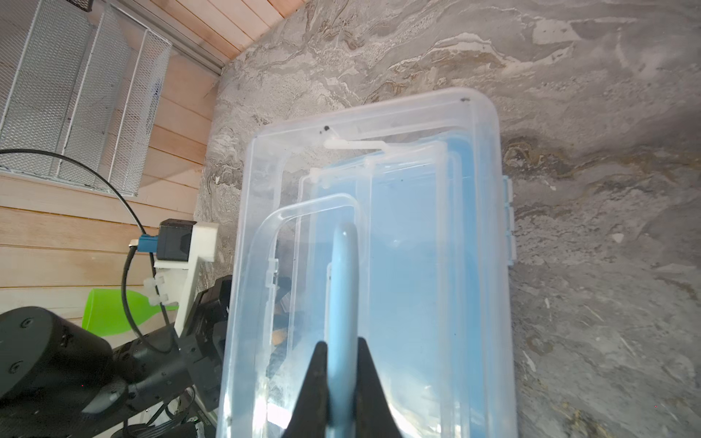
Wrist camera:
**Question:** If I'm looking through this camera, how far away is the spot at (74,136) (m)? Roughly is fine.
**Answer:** approx. 0.48 m

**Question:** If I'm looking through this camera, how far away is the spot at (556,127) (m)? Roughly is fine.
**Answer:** approx. 0.19 m

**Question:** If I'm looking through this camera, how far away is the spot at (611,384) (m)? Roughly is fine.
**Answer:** approx. 0.15 m

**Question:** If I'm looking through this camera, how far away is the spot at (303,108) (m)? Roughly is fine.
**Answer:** approx. 0.41 m

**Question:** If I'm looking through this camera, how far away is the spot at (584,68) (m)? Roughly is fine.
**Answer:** approx. 0.19 m

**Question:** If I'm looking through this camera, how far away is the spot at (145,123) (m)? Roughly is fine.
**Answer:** approx. 0.52 m

